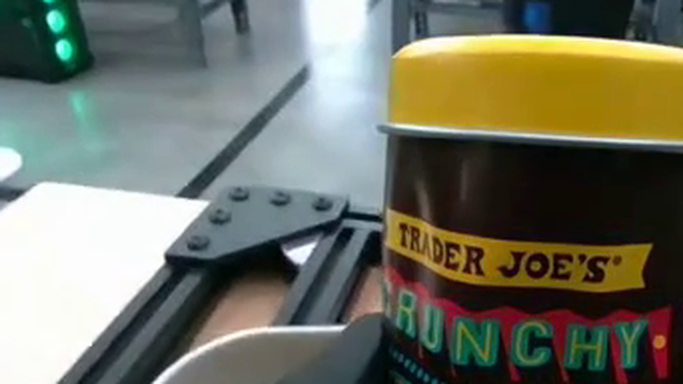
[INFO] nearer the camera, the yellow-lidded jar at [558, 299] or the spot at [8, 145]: The yellow-lidded jar at [558, 299].
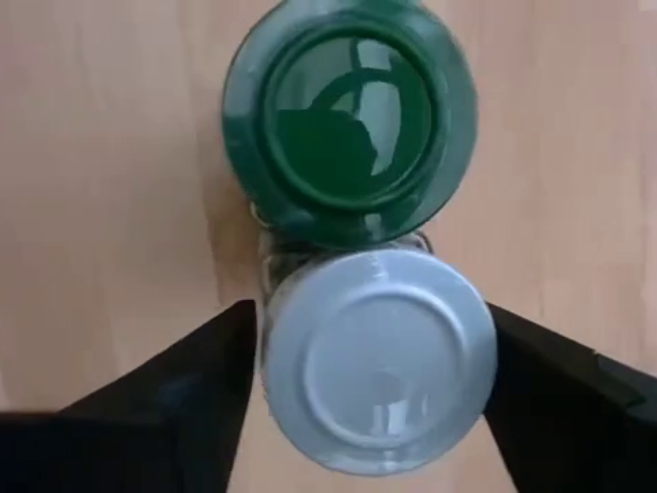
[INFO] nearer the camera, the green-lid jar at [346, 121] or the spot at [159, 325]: The green-lid jar at [346, 121].
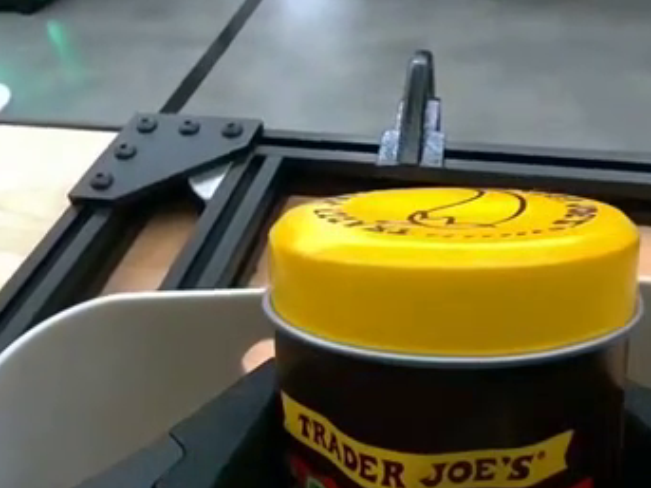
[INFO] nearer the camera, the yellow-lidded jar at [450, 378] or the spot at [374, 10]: The yellow-lidded jar at [450, 378].
